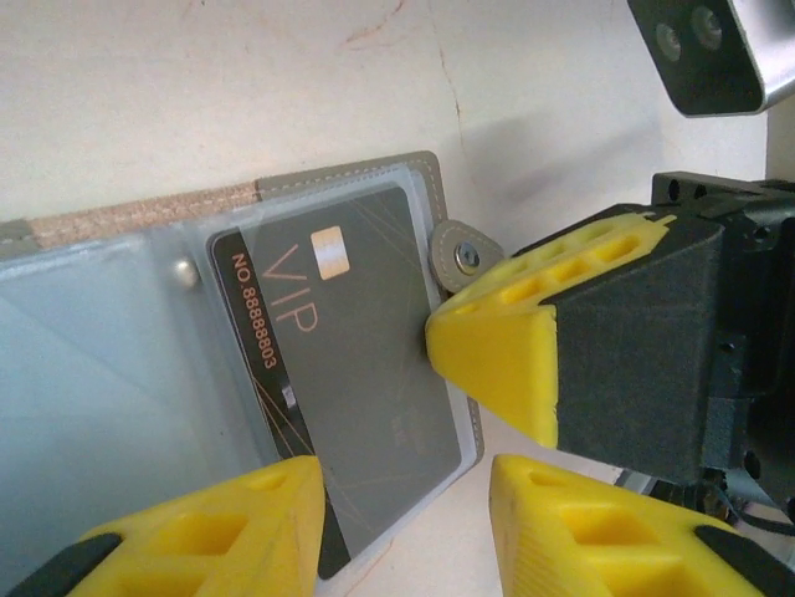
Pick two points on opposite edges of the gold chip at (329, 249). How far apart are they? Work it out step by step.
Actual span ≈ 1.2 cm
Endpoints: (324, 228), (336, 275)
Apparent span = √((336 - 324)² + (275 - 228)²) = 49 px
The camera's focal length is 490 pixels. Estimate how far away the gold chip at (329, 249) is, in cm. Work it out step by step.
Depth = focal length · actual span / apparent span = 490 · 1.2 / 49 = 12.0 cm
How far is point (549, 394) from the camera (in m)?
0.109
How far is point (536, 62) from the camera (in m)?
0.183
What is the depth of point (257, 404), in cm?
10.8
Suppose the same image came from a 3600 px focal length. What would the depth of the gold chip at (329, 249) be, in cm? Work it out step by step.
Depth = focal length · actual span / apparent span = 3600 · 1.2 / 49 = 88.2 cm
